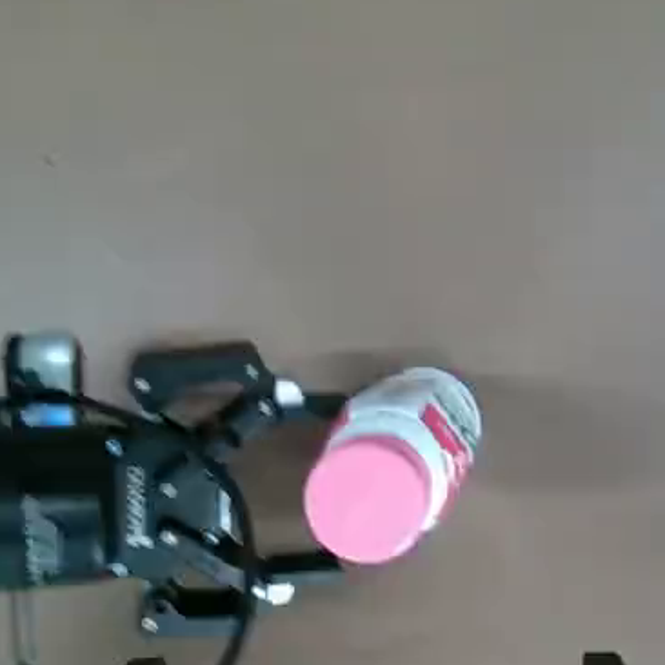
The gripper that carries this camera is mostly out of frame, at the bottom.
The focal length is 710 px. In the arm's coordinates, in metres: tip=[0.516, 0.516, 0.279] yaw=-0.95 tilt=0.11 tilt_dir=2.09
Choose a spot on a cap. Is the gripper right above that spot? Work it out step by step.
Cap: pixel (366, 498)
Spot straight below the gripper: (458, 459)
Gap right in the picture ≈ -0.016 m
Gap up in the picture ≈ 0.022 m (measured parallel to the ground, though from here the point appears below the landing spot)
Picture right, in the arm's axes = (cos(yaw), sin(yaw)) = (cos(-0.95), sin(-0.95)) = (0.582, -0.813)
Picture up, in the arm's axes = (-sin(yaw), cos(yaw)) = (0.813, 0.582)
Move = gap right × picture right + gap up × picture up = -0.016 × (0.582, -0.813) + 0.022 × (0.813, 0.582) = (0.009, 0.026) m
New position = tip + move = (0.516, 0.516) + (0.009, 0.026) = (0.525, 0.542) m
Distance to move = √(0.009² + 0.026²) = 0.028 m
Lined up (within 0.02 m)? 0.028 ≥ 0.02, so no
